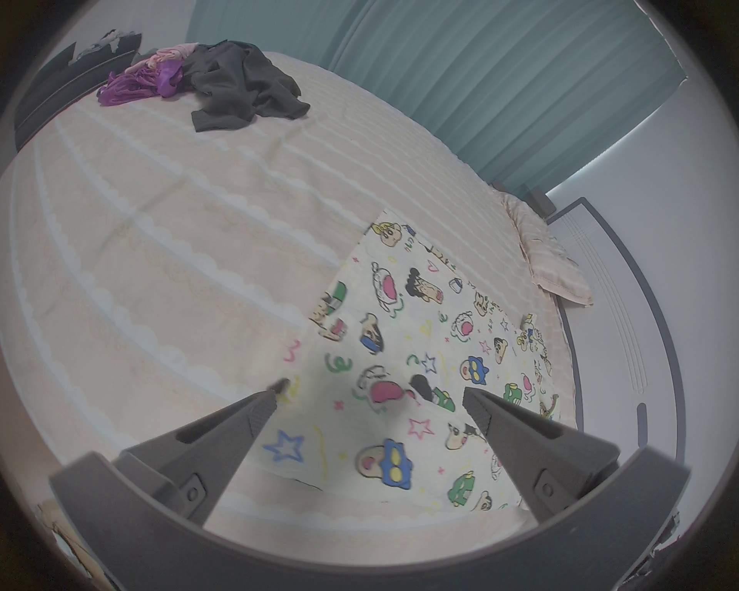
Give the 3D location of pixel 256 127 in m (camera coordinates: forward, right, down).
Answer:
(0.237, -0.183, -0.275)

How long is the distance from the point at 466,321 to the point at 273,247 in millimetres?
276

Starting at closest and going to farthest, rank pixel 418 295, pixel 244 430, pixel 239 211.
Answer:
1. pixel 244 430
2. pixel 239 211
3. pixel 418 295

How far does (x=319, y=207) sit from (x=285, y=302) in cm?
13.2

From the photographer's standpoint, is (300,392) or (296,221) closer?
(300,392)

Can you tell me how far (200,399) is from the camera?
10.3cm

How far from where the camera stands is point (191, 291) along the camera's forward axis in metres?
0.128

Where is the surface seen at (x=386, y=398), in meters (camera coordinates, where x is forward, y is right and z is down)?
(0.160, 0.015, 0.088)

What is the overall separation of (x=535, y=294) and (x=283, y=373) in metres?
0.752

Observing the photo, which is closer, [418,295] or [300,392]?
[300,392]

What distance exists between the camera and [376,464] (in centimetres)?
12.8

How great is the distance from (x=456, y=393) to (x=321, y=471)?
17.7 cm

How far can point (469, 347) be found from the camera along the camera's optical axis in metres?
0.264

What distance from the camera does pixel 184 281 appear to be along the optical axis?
0.126 meters

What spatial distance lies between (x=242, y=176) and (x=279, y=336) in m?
0.196

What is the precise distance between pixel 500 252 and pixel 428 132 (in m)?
0.787

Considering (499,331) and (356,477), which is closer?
(356,477)

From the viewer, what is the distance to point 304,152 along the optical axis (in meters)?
0.264

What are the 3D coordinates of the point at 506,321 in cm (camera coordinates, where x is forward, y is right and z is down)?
(34.7, 27.5, 5.1)

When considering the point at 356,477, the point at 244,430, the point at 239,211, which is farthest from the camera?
the point at 239,211

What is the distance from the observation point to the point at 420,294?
0.254 m

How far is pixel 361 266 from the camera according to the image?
0.222 metres

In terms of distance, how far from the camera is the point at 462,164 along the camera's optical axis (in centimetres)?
84.5
